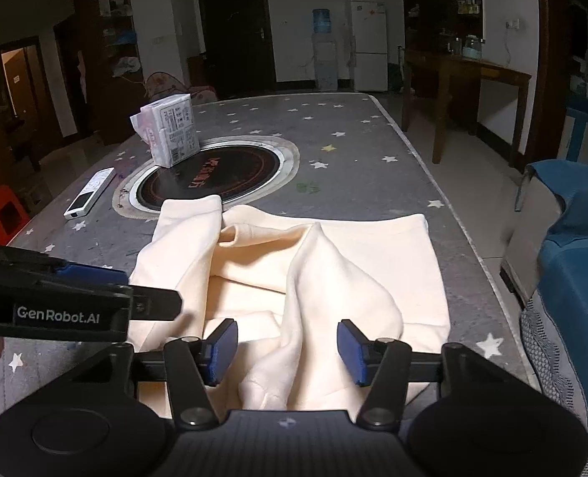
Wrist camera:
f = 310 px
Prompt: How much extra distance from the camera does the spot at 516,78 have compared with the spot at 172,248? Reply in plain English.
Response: From the camera, the spot at 516,78 is more distant than the spot at 172,248 by 1.29 m.

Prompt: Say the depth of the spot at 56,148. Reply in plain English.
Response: The camera depth at the spot at 56,148 is 3.51 m.

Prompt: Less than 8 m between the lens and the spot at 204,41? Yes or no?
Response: yes

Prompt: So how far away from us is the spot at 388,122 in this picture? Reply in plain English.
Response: The spot at 388,122 has a depth from the camera of 0.63 m.

